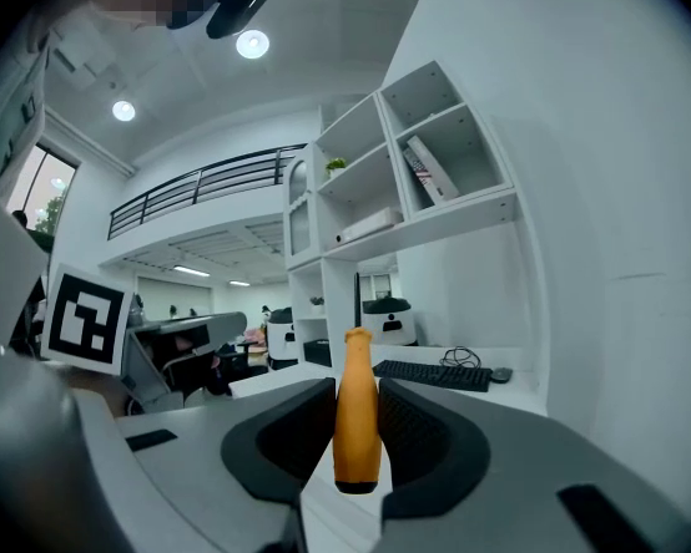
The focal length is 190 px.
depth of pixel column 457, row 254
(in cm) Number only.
102.5
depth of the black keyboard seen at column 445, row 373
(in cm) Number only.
53.8
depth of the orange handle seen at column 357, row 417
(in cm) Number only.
9.1
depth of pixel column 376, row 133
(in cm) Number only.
86.1
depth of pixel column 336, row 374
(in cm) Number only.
73.6
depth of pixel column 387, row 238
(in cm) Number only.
63.3
